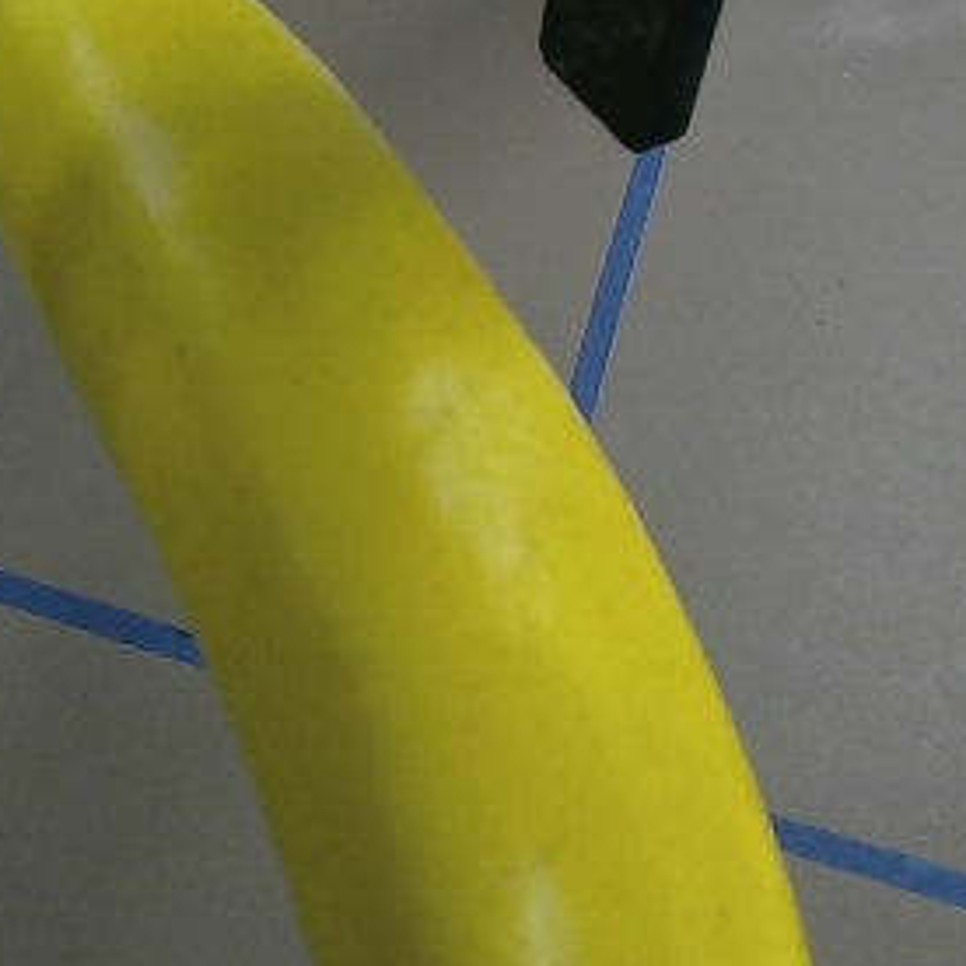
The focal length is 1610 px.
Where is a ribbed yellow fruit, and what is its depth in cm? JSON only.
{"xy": [502, 778], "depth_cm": 13.0}
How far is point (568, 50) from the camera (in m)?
0.189
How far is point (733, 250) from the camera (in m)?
0.581
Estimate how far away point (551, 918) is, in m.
0.126
